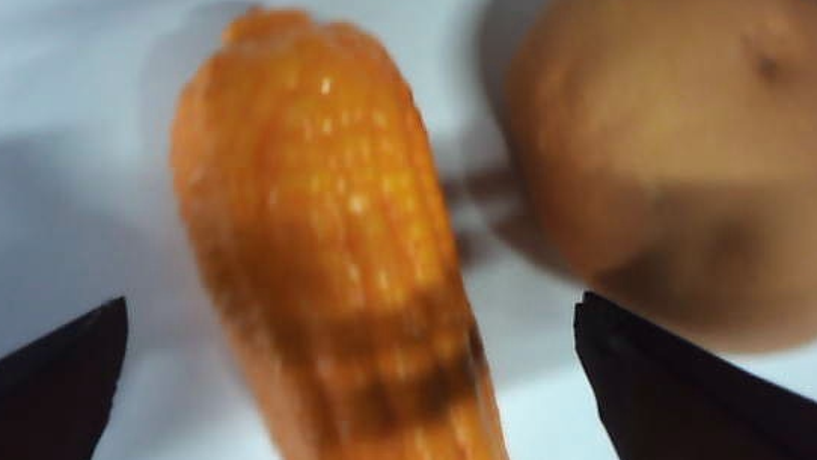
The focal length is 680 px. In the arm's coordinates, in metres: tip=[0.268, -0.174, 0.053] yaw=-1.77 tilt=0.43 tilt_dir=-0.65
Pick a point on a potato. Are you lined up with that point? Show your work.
Potato: pixel (665, 88)
Where the gripper would land: (353, 319)
Gap right in the image ≈ 0.053 m
Gap up in the image ≈ 0.042 m
Image right, in the arm's axes = (cos(yaw), sin(yaw)) = (cos(-1.77), sin(-1.77)) = (-0.198, -0.980)
Image up, in the arm's axes = (-sin(yaw), cos(yaw)) = (0.980, -0.198)
Move = gap right · image right + gap up · image up = 0.053 · (-0.198, -0.980) + 0.042 · (0.980, -0.198) = (0.031, -0.060) m
New position = tip + move = (0.268, -0.174) + (0.031, -0.060) = (0.299, -0.234) m
Distance to move = √(0.031² + (-0.060)²) = 0.068 m
Lined up (within 0.02 m)? 0.068 ≥ 0.02, so no
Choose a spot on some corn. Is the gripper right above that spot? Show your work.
Corn: pixel (306, 186)
Where the gripper would land: (353, 319)
Gap right in the image ≈ -0.012 m
Gap up in the image ≈ 0.025 m
Image right, in the arm's axes = (cos(yaw), sin(yaw)) = (cos(-1.77), sin(-1.77)) = (-0.198, -0.980)
Image up, in the arm's axes = (-sin(yaw), cos(yaw)) = (0.980, -0.198)
Move = gap right · image right + gap up · image up = -0.012 · (-0.198, -0.980) + 0.025 · (0.980, -0.198) = (0.027, 0.007) m
New position = tip + move = (0.268, -0.174) + (0.027, 0.007) = (0.295, -0.167) m
Distance to move = √(0.027² + 0.007²) = 0.028 m
Lined up (within 0.02 m)? 0.028 ≥ 0.02, so no
